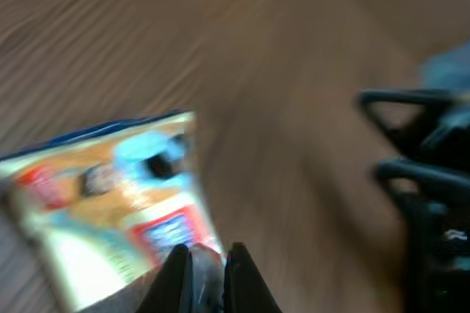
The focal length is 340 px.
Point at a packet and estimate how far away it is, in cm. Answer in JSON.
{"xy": [107, 204], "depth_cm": 19.1}
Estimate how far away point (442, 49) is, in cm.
72.7
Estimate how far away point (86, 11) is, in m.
0.320
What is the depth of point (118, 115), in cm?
29.1
